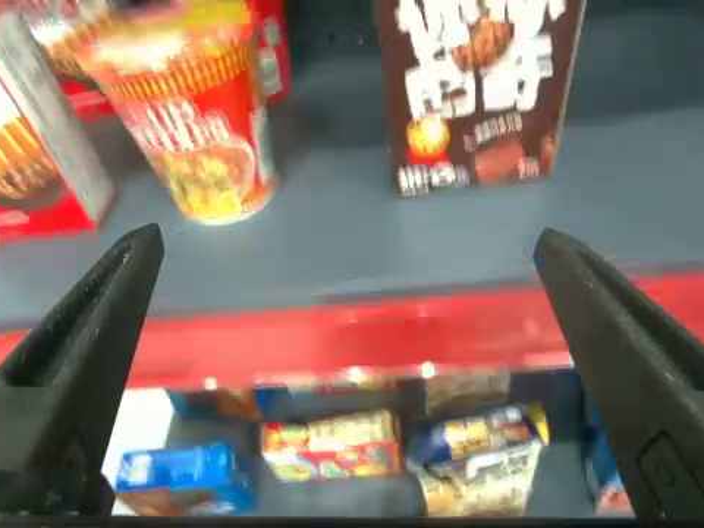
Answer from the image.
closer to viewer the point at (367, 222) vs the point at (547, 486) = point at (367, 222)
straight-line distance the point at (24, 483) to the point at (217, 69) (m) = 0.208
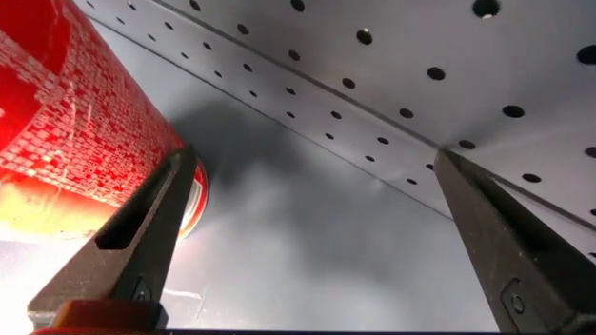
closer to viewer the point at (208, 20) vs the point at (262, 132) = point at (208, 20)
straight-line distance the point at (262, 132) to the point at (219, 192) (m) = 0.048
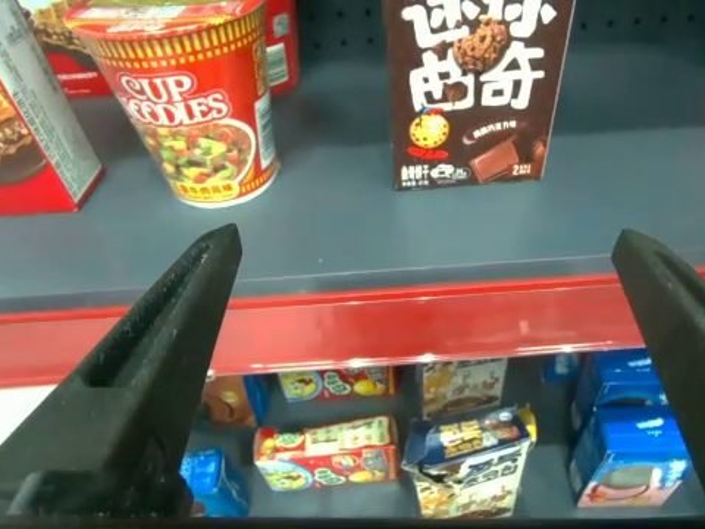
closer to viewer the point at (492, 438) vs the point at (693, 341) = point at (693, 341)
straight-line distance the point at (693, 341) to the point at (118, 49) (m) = 0.243
